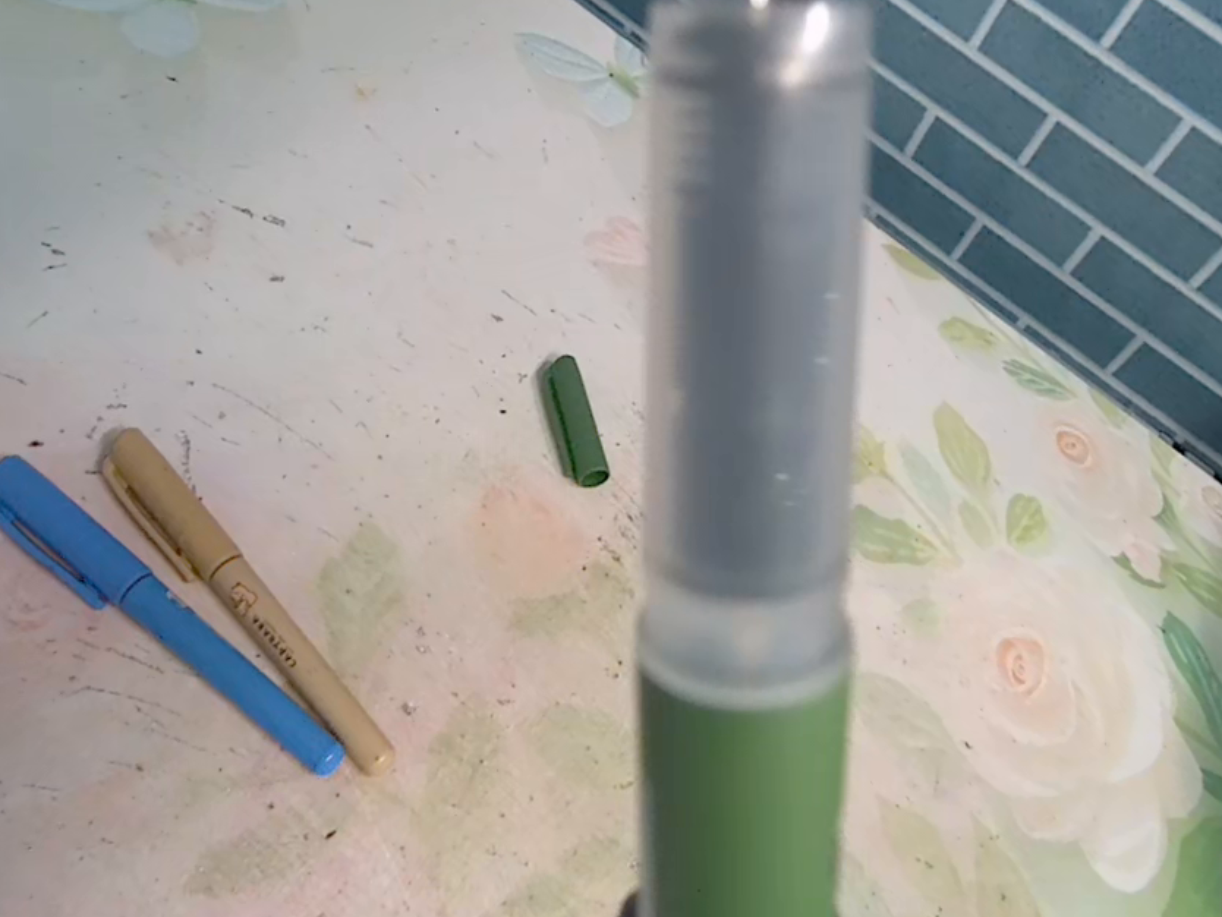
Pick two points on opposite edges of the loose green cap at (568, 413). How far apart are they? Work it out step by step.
Physical size ≈ 5.8 cm
Opposite edges: (551, 356), (590, 488)
Size in the image = √((590 − 551)² + (488 − 356)²) = 138 px
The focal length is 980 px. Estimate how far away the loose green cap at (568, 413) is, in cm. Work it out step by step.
Depth = focal length × physical size / size in the image = 980 × 5.8 / 138 = 41.2 cm
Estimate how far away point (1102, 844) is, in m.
0.387
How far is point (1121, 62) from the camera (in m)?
0.550
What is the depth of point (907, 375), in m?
0.516
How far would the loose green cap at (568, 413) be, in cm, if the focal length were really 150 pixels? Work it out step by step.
Depth = focal length × physical size / size in the image = 150 × 5.8 / 138 = 6.3 cm
